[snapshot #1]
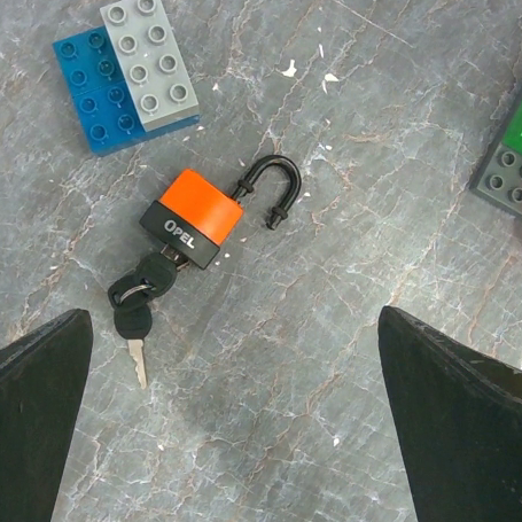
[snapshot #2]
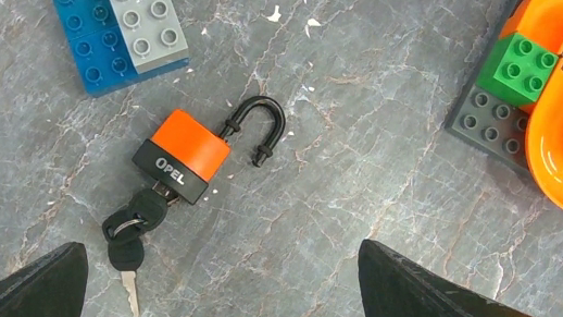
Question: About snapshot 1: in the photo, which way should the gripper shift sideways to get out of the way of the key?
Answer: right

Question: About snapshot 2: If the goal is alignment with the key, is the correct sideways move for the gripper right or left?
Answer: left

